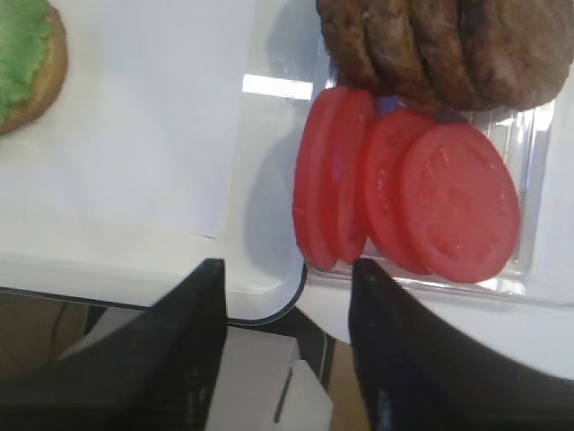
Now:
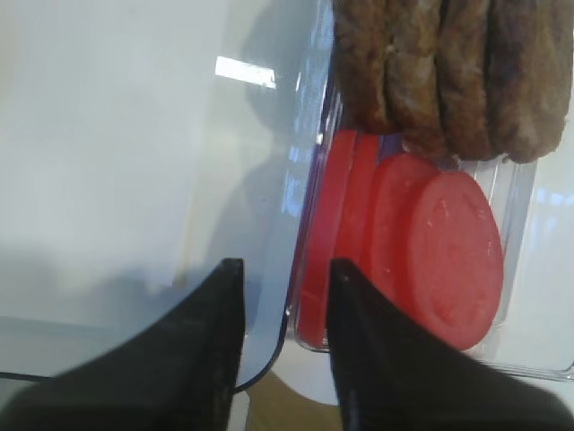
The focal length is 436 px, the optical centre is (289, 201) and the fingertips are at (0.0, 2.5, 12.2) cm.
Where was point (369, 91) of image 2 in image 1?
[352, 52]
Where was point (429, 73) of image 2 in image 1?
[401, 31]
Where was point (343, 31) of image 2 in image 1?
[321, 6]
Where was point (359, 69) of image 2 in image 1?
[339, 35]
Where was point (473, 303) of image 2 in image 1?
[483, 243]
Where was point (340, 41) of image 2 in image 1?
[321, 15]
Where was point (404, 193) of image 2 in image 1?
[403, 143]
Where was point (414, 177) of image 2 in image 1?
[411, 129]
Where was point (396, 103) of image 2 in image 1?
[380, 61]
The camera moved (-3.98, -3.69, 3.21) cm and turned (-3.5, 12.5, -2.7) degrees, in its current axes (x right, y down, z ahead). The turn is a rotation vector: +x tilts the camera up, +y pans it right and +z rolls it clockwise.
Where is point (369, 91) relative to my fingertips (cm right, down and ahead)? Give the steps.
Match in image 1: (352, 52)
Lens distortion: small
Corrected for the turn = (352, 52) rotated by (3.5, -12.5, 2.7) degrees = (264, 24)
Parallax in x = 264 − 369 = -105 px
Pixels from centre = 264 − 289 = -25 px
Depth = (focal length × move right − pixels from centre × move ahead) ÷ parallax = (436 × (-3.98) − (-25) × 3.21) ÷ (-105) = (-1735.28 − (-80.25)) ÷ (-105) = -1655.03 ÷ (-105) = 15.8 cm
Right of the camera = (x − centre x) × depth ÷ focal length = (369 − 289) × 15.8 ÷ 436 = 2.9 cm
Down from the camera = (y − centre y) × depth ÷ focal length = (91 − 201) × 15.8 ÷ 436 = -4.0 cm
Offset = (right, down, depth) − fingertips = (2.9, -4.0, 15.8) − (0.0, 2.5, 12.2) = (2.9, -6.5, 3.6) cm
Between the fingers? no
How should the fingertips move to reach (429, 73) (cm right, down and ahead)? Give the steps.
Match in image 1: (401, 31)
Lens distortion: small
Corrected for the turn = (401, 31) rotated by (3.5, -12.5, 2.7) degrees = (313, 9)
Parallax in x = 313 − 429 = -116 px
Pixels from centre = 313 − 289 = 24 px
Depth = (focal length × move right − pixels from centre × move ahead) ÷ parallax = (436 × (-3.98) − 24 × 3.21) ÷ (-116) = (-1735.28 − 77.04) ÷ (-116) = -1812.32 ÷ (-116) = 15.6 cm
Right of the camera = (x − centre x) × depth ÷ focal length = (429 − 289) × 15.6 ÷ 436 = 5.0 cm
Down from the camera = (y − centre y) × depth ÷ focal length = (73 − 201) × 15.6 ÷ 436 = -4.6 cm
Offset = (right, down, depth) − fingertips = (5.0, -4.6, 15.6) − (0.0, 2.5, 12.2) = (5.0, -7.1, 3.4) cm
Between the fingers? no
